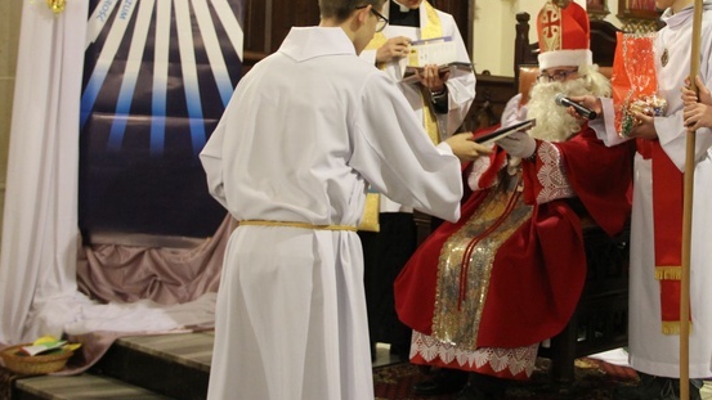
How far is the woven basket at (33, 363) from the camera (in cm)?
457.4
